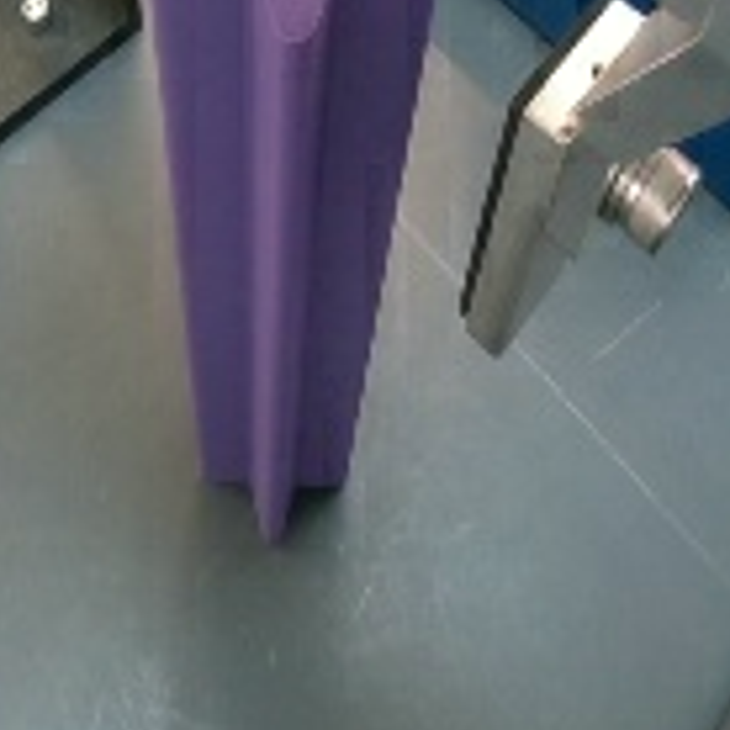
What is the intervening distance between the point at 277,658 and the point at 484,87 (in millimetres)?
171

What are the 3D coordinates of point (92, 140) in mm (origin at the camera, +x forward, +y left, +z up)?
(278, 96, 59)

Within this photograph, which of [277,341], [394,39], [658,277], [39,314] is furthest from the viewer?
[658,277]

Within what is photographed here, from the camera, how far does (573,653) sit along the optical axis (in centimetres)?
23.6

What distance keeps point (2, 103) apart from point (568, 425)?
0.20 meters

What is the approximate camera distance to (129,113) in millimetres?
284

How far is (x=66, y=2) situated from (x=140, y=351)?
0.375ft

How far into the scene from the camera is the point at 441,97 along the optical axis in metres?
0.30

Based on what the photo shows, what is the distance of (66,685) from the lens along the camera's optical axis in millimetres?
216

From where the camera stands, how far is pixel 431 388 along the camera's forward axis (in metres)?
0.26

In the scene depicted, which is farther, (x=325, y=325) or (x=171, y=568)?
(x=171, y=568)

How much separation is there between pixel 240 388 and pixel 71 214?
0.10 metres

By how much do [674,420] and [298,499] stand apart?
116 mm

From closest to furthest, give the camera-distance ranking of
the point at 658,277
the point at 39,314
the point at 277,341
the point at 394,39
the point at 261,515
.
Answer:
the point at 394,39
the point at 277,341
the point at 261,515
the point at 39,314
the point at 658,277

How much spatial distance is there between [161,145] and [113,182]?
2.0 centimetres

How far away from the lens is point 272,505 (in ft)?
0.72

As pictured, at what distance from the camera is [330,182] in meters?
0.14

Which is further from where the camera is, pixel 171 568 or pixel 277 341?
pixel 171 568

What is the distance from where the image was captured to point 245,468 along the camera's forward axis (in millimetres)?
230

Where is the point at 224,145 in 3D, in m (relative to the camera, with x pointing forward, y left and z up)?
(0.138, 0.024, 0.028)

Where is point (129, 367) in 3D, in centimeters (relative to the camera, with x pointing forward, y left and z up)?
(25.0, 7.3, -0.1)

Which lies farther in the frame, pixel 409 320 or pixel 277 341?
pixel 409 320

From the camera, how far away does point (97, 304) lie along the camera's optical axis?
25.6 centimetres
